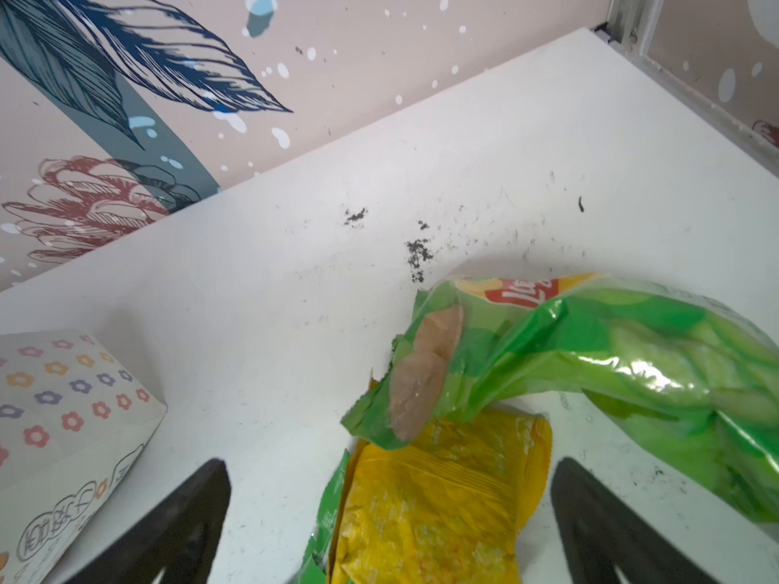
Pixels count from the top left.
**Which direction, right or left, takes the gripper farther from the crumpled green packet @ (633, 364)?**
Left.

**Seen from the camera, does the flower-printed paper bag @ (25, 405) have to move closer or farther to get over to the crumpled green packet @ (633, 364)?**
Closer.

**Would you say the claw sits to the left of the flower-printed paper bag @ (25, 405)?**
No.

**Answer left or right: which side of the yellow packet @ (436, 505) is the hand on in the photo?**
Left.

